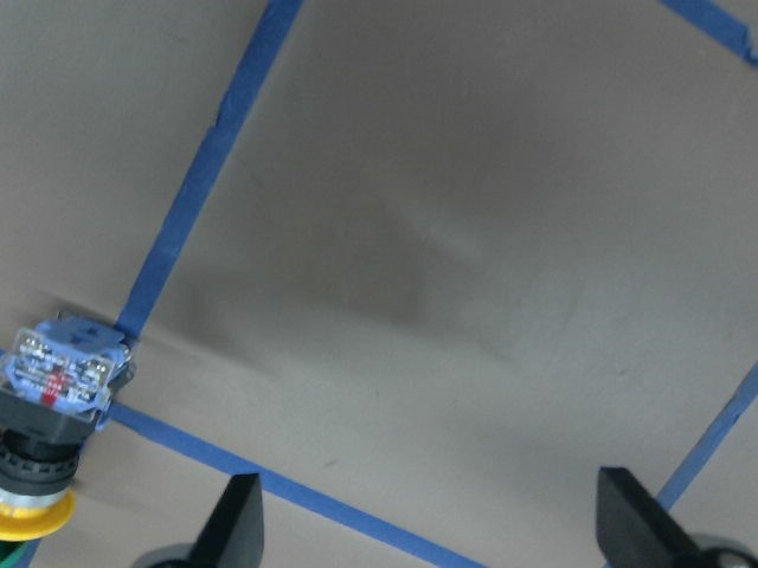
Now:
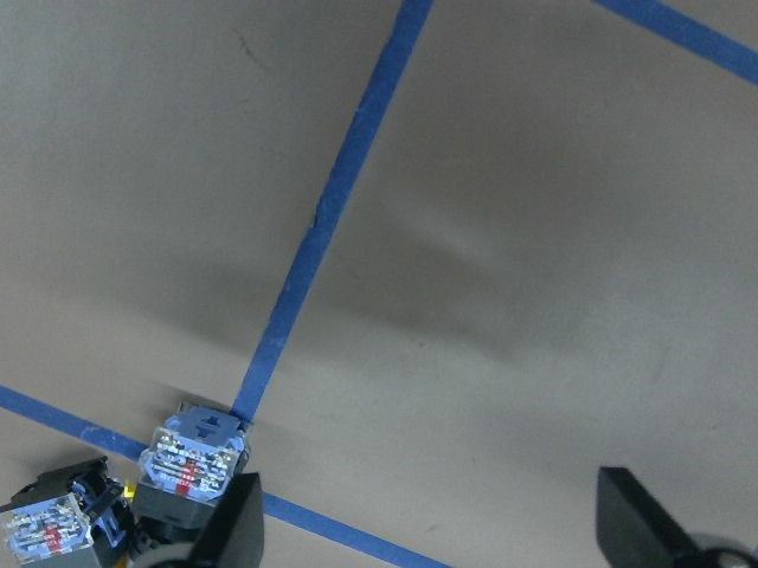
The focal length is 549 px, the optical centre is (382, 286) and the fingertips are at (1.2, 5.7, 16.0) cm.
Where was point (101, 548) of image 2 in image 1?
out of view
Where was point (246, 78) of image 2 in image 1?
out of view
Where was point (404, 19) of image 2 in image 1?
out of view
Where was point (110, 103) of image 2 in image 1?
out of view
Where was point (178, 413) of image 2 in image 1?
[52, 320]
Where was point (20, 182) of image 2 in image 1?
out of view
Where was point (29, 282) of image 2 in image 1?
out of view
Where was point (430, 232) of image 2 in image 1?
[342, 144]
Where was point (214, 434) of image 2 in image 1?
[90, 343]
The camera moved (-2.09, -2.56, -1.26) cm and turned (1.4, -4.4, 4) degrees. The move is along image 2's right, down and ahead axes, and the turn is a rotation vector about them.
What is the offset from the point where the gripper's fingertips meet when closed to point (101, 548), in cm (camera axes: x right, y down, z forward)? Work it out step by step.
Same point in image 1: out of view, so can't triangulate
Depth by eye ~ 21.8 cm
Right of the camera = (x - centre x) * depth / focal length = (101 - 382) * 21.8 / 549 = -11.2 cm
Down from the camera = (y - centre y) * depth / focal length = (548 - 286) * 21.8 / 549 = 10.4 cm
From the fingertips = (right, down, depth) - fingertips = (-11.2, 10.4, 21.8) - (1.2, 5.7, 16.0) = (-12.4, 4.7, 5.8) cm
Between the fingers? no
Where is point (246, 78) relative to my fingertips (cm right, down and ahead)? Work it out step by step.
Same point in image 1: out of view, so can't triangulate
Depth by eye ~ 20.3 cm
Right of the camera = (x - centre x) * depth / focal length = (246 - 382) * 20.3 / 549 = -5.0 cm
Down from the camera = (y - centre y) * depth / focal length = (78 - 286) * 20.3 / 549 = -7.7 cm
From the fingertips = (right, down, depth) - fingertips = (-5.0, -7.7, 20.3) - (1.2, 5.7, 16.0) = (-6.2, -13.4, 4.3) cm
Between the fingers? no
